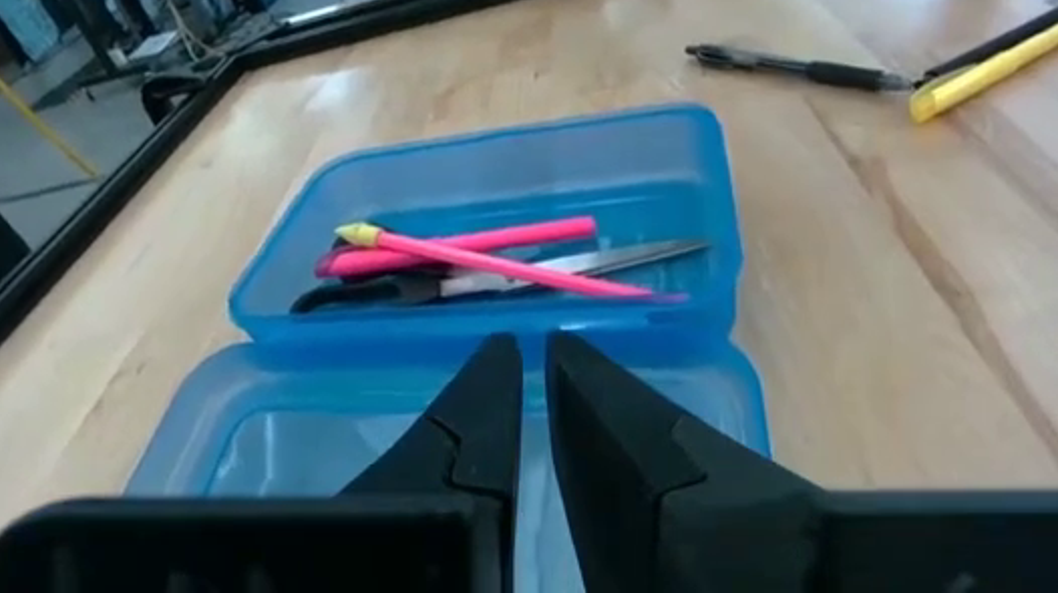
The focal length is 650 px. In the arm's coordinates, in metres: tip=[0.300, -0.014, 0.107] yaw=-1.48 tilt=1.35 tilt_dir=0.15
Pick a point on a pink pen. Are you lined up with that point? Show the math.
Pink pen: at (469, 244)
Going straight down, the gripper lands: below the image
Gap right in the image ~ -0.033 m
Gap up in the image ~ 0.178 m
Image right, in the arm's axes = (cos(yaw), sin(yaw)) = (cos(-1.48), sin(-1.48)) = (0.091, -0.996)
Image up, in the arm's axes = (-sin(yaw), cos(yaw)) = (0.996, 0.091)
Move = gap right * image right + gap up * image up = -0.033 * (0.091, -0.996) + 0.178 * (0.996, 0.091) = (0.174, 0.049) m
Goal = tip + move = (0.300, -0.014) + (0.174, 0.049) = (0.474, 0.035) m
Distance to move = sqrt(0.174**2 + 0.049**2) = 0.181 m
Lined up (within 0.02 m)? 0.181 >= 0.02, so no
